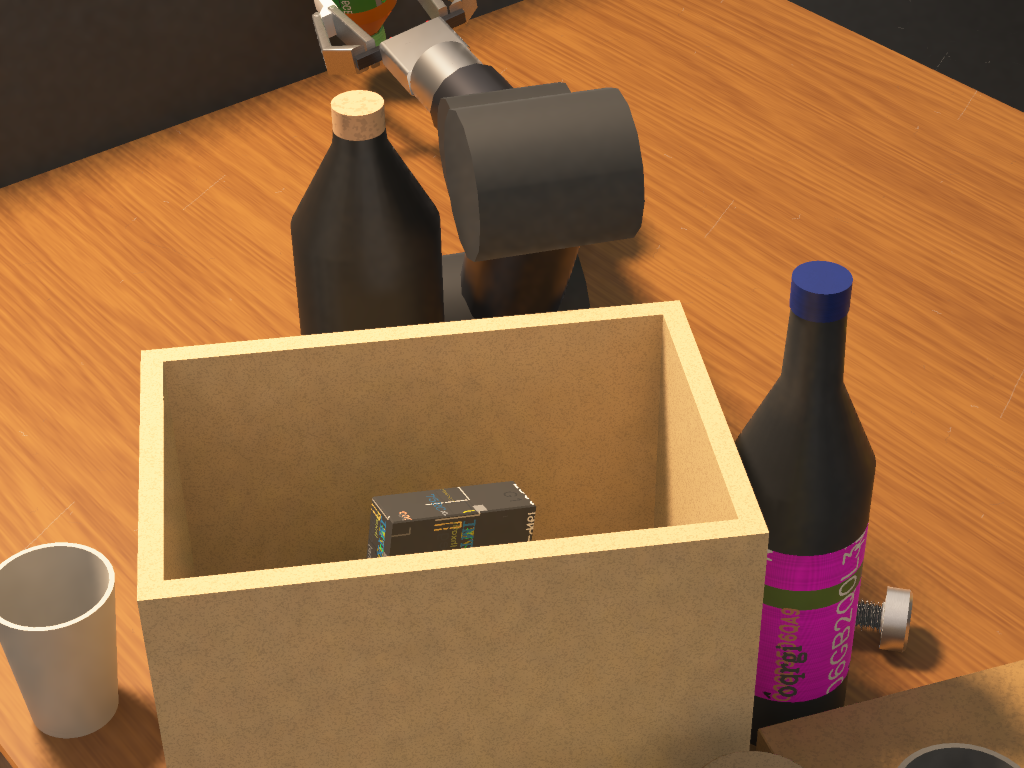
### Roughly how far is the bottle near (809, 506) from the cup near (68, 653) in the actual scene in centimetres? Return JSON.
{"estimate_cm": 41.6}

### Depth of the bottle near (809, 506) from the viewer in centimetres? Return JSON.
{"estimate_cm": 98.4}

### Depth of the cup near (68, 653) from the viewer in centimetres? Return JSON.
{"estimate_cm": 106.0}

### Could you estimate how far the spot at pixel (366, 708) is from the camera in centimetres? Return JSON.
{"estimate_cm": 94.6}

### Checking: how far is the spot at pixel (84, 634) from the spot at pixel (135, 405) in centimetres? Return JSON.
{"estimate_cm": 33.2}

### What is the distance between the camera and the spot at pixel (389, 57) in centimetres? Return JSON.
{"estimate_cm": 156.2}

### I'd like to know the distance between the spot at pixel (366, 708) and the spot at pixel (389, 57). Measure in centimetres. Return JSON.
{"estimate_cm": 75.1}

